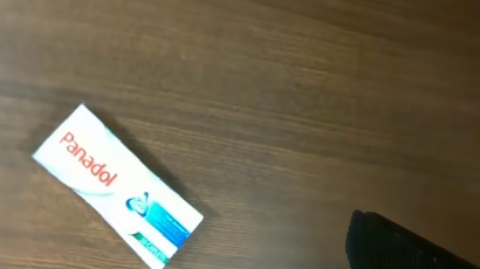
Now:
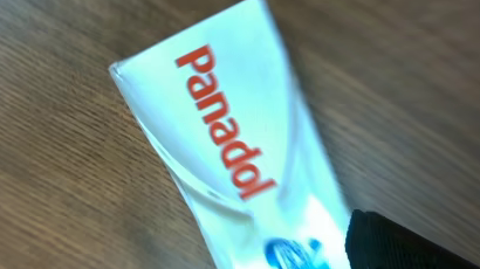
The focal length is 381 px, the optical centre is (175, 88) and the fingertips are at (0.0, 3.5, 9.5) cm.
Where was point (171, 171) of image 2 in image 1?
[72, 188]
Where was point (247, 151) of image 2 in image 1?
[100, 166]
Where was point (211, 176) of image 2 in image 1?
[89, 182]
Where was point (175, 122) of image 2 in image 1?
[66, 166]
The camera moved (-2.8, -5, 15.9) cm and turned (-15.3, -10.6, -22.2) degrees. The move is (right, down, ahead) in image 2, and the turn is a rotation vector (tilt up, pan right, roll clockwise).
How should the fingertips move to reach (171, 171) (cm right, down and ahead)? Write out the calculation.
In image 1: (72, 188)
Lens distortion: small
Without the rotation = (72, 188) rotated by (15.3, 10.6, 22.2) degrees = (136, 54)
Shift in y = 54 - 171 = -117 px
Pixels from centre = 54 - 88 = -34 px
Depth = (focal length * move down - pixels from centre * move ahead) / shift = (381 * (-5) - (-34) * 15.9) / (-117) = (-1905 - (-540.6)) / (-117) = -1364.4 / (-117) = 11.7 cm
Right of the camera = (x - centre x) * depth / focal length = (171 - 175) * 11.7 / 381 = -0.1 cm
Down from the camera = (y - centre y) * depth / focal length = (171 - 88) * 11.7 / 381 = 2.5 cm
Offset = (right, down, depth) - fingertips = (-0.1, 2.5, 11.7) - (0.0, 3.5, 9.5) = (-0.1, -1.0, 2.2) cm
If I closed now, would that point be between the fingertips? no
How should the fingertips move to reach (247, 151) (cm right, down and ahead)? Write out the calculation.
In image 1: (100, 166)
Lens distortion: small
Without the rotation = (100, 166) rotated by (15.3, 10.6, 22.2) degrees = (167, 45)
Shift in y = 45 - 151 = -106 px
Pixels from centre = 45 - 88 = -43 px
Depth = (focal length * move down - pixels from centre * move ahead) / shift = (381 * (-5) - (-43) * 15.9) / (-106) = (-1905 - (-683.7)) / (-106) = -1221.3 / (-106) = 11.5 cm
Right of the camera = (x - centre x) * depth / focal length = (247 - 175) * 11.5 / 381 = 2.2 cm
Down from the camera = (y - centre y) * depth / focal length = (151 - 88) * 11.5 / 381 = 1.9 cm
Offset = (right, down, depth) - fingertips = (2.2, 1.9, 11.5) - (0.0, 3.5, 9.5) = (2.2, -1.6, 2.0) cm
If I closed now, would that point be between the fingertips? no
